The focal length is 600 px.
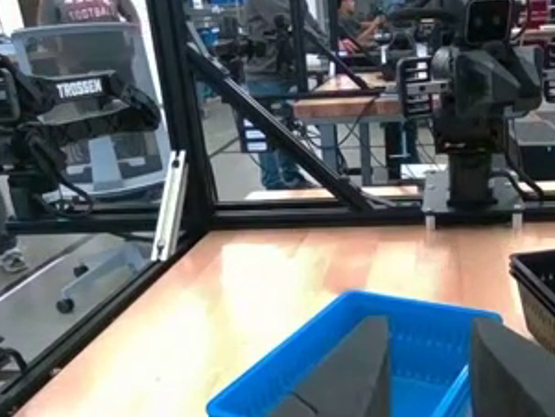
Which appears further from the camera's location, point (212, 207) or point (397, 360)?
point (212, 207)

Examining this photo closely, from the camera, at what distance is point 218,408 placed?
12.46 inches

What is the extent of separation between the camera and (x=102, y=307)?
61.8 cm

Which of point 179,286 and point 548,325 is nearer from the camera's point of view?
point 548,325

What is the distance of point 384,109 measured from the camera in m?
1.916

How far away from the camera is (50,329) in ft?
8.177

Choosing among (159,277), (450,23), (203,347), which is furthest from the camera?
(159,277)

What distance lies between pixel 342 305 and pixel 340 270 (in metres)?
0.227

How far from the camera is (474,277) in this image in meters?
0.579

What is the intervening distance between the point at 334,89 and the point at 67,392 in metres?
1.807

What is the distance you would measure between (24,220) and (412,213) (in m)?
0.533

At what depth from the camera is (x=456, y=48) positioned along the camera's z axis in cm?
57.1

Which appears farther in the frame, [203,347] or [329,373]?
[203,347]

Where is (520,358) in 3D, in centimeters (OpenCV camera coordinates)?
(3.5, 2.2, 8.1)

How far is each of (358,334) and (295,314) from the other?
0.469 m

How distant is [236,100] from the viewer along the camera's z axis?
30.63 inches

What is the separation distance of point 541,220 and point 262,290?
0.363m

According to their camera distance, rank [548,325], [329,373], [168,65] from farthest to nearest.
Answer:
[168,65], [548,325], [329,373]

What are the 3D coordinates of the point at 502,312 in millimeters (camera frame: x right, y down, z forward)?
(199, 92, 505)

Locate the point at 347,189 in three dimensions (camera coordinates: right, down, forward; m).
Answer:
(0.092, -0.025, 0.772)

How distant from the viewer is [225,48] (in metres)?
2.188

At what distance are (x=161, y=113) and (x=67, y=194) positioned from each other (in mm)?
216

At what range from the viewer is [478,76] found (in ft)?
1.765
